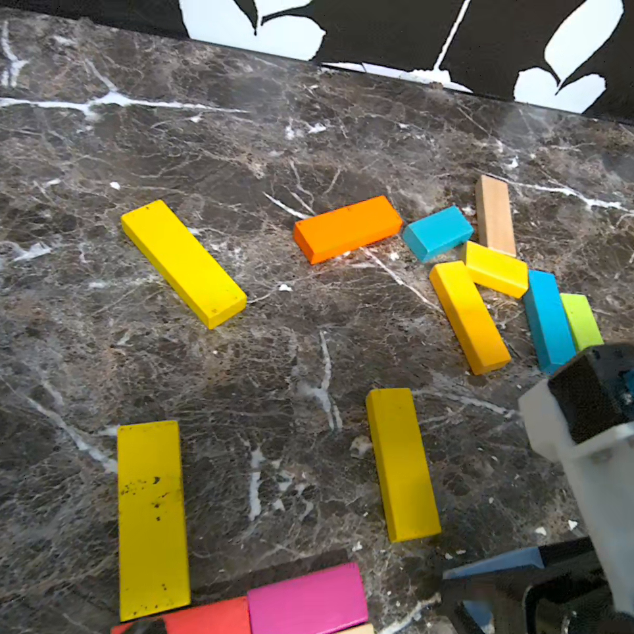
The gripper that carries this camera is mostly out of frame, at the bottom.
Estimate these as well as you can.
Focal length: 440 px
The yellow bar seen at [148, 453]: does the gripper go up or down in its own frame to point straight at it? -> down
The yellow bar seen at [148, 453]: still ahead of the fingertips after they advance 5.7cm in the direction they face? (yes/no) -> yes
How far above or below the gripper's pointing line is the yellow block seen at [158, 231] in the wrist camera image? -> up by 4cm
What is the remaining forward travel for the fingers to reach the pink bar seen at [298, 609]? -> ~9cm
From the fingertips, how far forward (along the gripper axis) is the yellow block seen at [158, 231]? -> ~24cm
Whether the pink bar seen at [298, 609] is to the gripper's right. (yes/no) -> no
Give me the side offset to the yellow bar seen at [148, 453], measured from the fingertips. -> left by 12cm
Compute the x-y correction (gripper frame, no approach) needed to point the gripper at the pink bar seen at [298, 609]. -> left by 4cm, down by 11cm
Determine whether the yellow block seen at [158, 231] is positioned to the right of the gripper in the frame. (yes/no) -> no
